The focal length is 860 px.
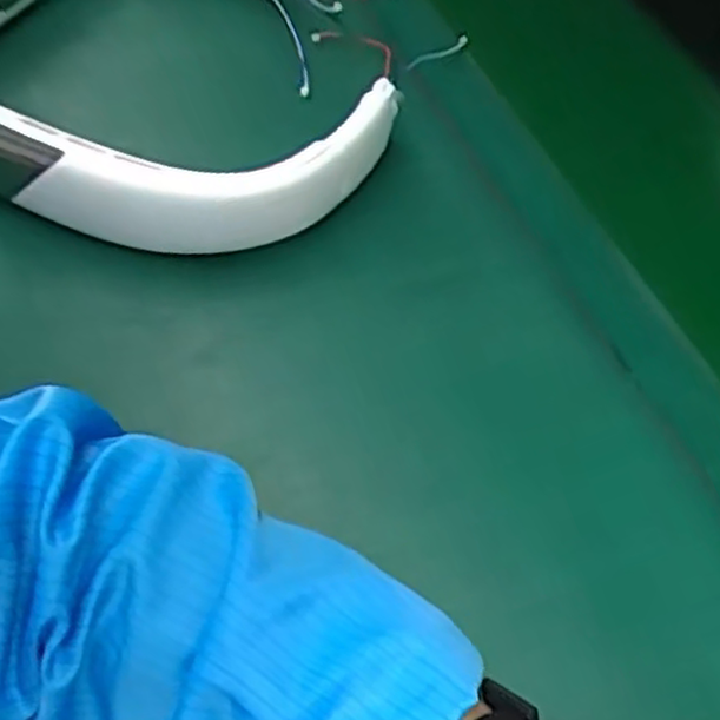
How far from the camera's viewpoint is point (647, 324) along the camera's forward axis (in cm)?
43.6

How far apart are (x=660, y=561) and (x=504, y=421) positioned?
98 millimetres

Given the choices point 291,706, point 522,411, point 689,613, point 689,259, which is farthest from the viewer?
point 689,259

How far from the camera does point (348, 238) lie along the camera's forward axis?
48.1 centimetres

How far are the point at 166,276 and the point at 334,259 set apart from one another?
0.298 feet

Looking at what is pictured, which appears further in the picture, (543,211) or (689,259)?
(689,259)

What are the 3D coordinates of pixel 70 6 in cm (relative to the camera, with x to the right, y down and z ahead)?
(-19.7, -23.9, 61.9)

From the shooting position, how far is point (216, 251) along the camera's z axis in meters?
0.472

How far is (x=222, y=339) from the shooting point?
1.477 feet

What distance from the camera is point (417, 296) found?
17.92 inches

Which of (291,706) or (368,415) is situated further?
(368,415)

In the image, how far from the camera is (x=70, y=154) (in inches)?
17.83

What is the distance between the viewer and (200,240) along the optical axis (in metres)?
0.464

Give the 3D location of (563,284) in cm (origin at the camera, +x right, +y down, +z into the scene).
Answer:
(11.1, -4.0, 46.5)

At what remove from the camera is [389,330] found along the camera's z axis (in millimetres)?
444

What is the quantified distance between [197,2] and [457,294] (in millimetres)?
299

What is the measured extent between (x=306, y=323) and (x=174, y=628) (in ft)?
0.703

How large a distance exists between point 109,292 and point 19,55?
0.753 feet

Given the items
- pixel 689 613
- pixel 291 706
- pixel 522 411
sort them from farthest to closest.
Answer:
1. pixel 522 411
2. pixel 689 613
3. pixel 291 706

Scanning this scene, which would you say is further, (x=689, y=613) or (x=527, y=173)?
(x=527, y=173)

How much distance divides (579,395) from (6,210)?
33.2cm

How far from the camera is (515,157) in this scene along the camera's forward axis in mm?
535

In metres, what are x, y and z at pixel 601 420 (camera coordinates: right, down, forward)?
(0.119, 0.030, 0.415)
